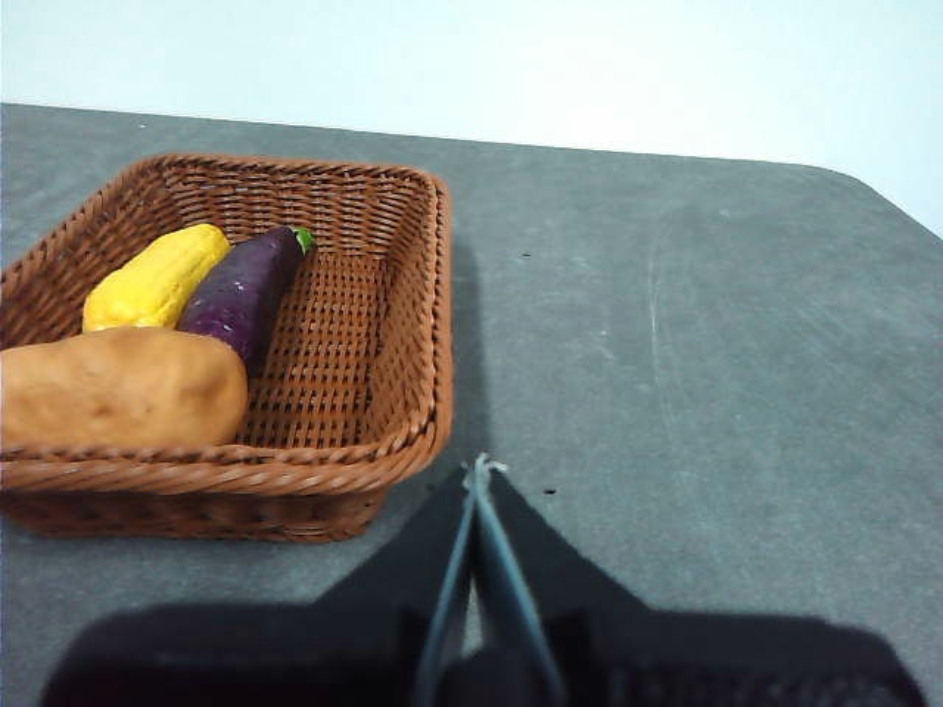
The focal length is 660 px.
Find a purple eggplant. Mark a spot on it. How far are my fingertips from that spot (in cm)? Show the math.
Where the fingertips would meet: pixel (482, 479), depth ≈ 13.4 cm
Purple eggplant: pixel (248, 292), depth ≈ 30.7 cm
Forward = object depth - fingertip depth = 30.7 - 13.4 = 17.3 cm
Right of the fingertips ≈ -10.8 cm
Down from the fingertips ≈ -5.3 cm
Straight-line distance = √(forward² + right² + down²) = √(17.3² + (-10.8)² + (-5.3)²) = 21.1 cm
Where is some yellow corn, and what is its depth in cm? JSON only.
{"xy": [155, 274], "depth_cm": 30.8}
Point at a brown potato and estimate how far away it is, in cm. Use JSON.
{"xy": [120, 389], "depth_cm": 22.0}
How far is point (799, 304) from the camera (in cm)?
45.7
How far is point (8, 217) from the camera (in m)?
0.46
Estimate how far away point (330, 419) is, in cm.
30.8
